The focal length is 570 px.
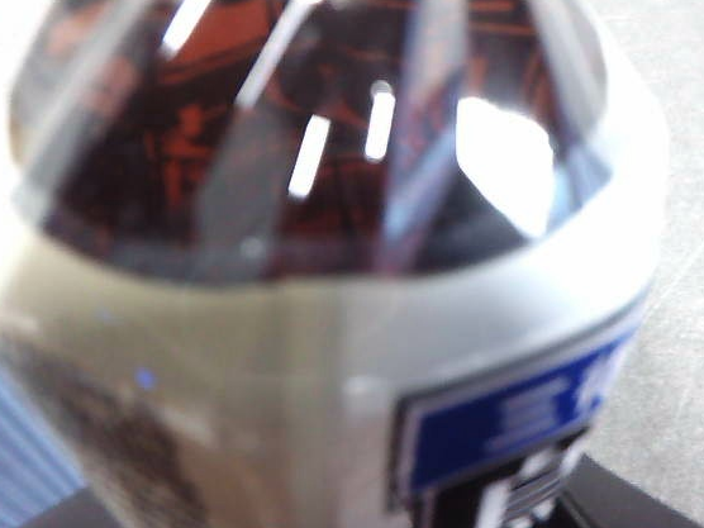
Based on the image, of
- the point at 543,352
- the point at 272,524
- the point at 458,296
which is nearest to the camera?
the point at 272,524

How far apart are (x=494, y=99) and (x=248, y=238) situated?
0.641ft

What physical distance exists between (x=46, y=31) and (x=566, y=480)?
575 millimetres

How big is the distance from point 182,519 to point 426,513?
3.6cm

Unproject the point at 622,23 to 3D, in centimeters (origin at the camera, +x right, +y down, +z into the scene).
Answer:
(20.2, -18.0, 42.7)

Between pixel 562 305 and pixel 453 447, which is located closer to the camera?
pixel 453 447

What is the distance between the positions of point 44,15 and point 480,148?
43.3cm

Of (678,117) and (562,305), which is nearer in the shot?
(562,305)

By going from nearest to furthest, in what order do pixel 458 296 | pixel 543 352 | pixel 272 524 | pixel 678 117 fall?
pixel 272 524 → pixel 543 352 → pixel 458 296 → pixel 678 117

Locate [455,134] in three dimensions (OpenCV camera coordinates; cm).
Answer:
(6.6, -8.3, 36.7)

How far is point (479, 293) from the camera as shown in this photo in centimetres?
27.0

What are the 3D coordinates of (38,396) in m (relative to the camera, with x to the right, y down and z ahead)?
(-0.147, 0.063, 0.271)

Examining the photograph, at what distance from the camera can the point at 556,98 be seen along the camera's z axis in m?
0.38

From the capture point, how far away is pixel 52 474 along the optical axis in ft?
0.47

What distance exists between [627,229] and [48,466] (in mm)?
264

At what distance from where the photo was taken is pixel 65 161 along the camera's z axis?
14.99 inches

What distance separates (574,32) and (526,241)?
233 millimetres

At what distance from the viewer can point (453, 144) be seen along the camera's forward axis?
36.0 cm

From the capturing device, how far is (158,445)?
0.717 feet

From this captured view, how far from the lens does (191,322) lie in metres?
0.28

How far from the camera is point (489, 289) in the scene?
26.9 cm

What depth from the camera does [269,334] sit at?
285mm

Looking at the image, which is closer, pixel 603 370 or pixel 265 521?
pixel 265 521
